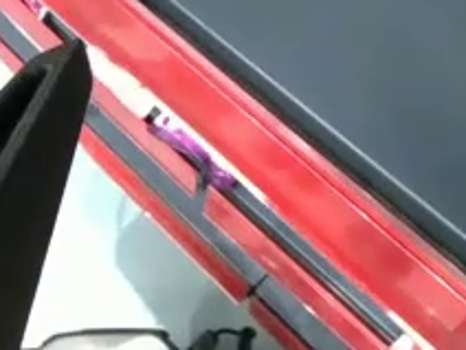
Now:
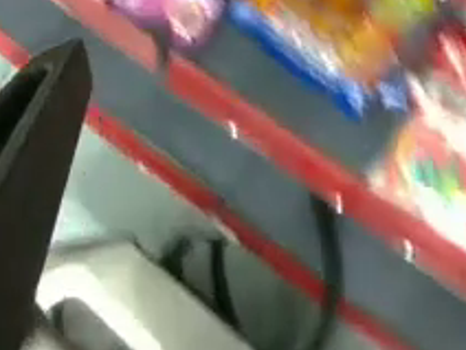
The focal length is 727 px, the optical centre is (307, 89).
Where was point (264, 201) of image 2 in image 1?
[293, 295]
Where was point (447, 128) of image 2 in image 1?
out of view
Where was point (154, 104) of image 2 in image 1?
hidden
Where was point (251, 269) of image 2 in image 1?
out of view
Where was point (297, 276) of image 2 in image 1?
out of view
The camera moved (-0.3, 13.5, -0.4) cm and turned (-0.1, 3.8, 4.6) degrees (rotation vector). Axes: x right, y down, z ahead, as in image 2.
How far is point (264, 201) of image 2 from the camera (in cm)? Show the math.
Match in image 1: (293, 295)
Lens distortion: small
With the camera's turn undone = (293, 295) rotated by (0.1, -3.8, -4.6) degrees = (261, 297)
Disparity in y = 297 − 201 = 96 px
Pixels from centre = 297 − 89 = 208 px
Depth = (focal length × move down − pixels from centre × move ahead) / disparity = (727 × 13.5 − 208 × (-0.4)) / 96 = (9814.5 − (-83.2)) / 96 = 9897.7 / 96 = 103.1 cm
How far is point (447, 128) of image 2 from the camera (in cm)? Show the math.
Match in image 1: out of view, so can't triangulate
Estimated depth ≈ 61.0 cm
